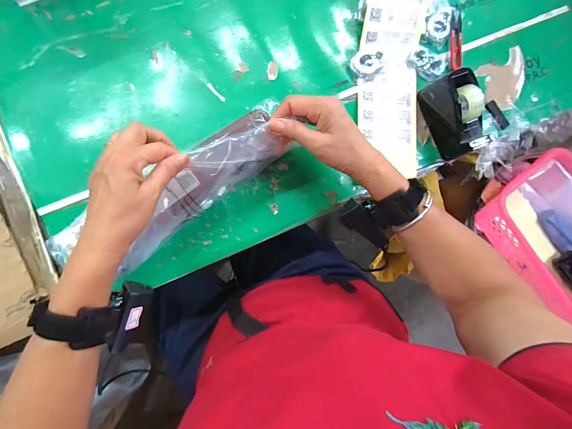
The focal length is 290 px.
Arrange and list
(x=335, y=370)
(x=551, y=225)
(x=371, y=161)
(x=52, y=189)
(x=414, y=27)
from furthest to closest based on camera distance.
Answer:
(x=551, y=225) → (x=414, y=27) → (x=52, y=189) → (x=371, y=161) → (x=335, y=370)

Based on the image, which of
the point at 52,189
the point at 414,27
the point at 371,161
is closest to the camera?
the point at 371,161

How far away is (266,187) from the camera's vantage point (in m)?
0.420

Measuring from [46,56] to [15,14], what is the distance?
0.249 ft

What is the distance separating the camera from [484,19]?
461mm

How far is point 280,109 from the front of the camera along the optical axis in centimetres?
33.5

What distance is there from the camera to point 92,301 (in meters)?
0.254

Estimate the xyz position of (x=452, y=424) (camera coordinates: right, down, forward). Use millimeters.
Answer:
(94, 119, 167)

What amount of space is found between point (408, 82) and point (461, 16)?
0.137m

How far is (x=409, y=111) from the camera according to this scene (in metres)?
0.446

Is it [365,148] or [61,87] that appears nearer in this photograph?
[365,148]

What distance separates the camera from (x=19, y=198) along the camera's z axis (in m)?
0.379

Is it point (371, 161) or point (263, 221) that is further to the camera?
point (263, 221)

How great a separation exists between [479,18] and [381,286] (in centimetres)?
83.6

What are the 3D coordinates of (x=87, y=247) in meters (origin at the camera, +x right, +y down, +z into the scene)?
(-0.182, 0.030, 0.255)

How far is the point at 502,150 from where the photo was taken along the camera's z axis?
0.467 metres

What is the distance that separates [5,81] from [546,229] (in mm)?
1012

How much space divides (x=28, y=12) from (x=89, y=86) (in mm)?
138

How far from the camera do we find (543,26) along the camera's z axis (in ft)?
1.604

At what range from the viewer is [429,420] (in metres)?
0.170

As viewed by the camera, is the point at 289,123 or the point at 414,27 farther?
the point at 414,27

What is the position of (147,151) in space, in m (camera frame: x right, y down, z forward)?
(-0.143, -0.065, 0.289)

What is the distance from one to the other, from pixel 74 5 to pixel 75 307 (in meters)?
0.430
